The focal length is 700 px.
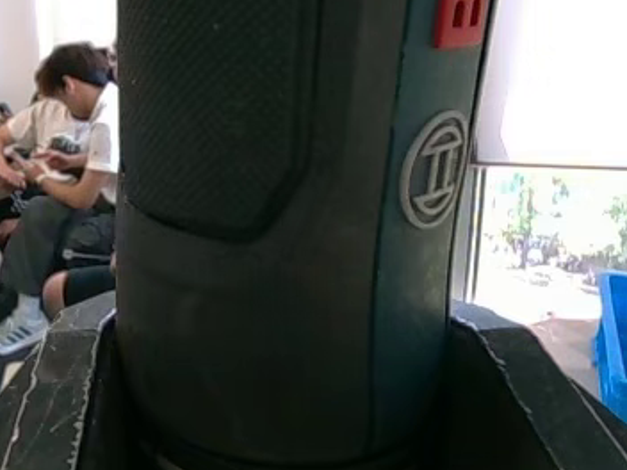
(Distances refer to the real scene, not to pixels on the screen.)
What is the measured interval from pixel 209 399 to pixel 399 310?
0.80 inches

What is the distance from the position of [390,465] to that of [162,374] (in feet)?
0.09

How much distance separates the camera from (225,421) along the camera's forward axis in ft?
0.23

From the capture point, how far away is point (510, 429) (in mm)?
69

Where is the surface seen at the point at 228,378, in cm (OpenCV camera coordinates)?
(-0.8, 1.4, 6.7)

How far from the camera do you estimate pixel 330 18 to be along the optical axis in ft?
0.19

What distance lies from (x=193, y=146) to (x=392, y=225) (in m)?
0.02

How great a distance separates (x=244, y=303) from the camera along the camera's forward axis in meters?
0.06

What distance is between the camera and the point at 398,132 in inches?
2.42

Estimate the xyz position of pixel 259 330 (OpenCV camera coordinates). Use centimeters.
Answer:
(-0.5, 0.9, 6.4)

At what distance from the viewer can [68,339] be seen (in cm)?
7.5

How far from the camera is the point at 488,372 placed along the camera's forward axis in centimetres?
7.4

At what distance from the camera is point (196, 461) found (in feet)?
0.24

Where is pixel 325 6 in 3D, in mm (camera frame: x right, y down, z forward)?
(1, -18, 56)

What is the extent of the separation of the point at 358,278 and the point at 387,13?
0.02 metres

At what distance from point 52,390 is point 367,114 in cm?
4.0

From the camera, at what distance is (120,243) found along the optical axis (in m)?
0.07
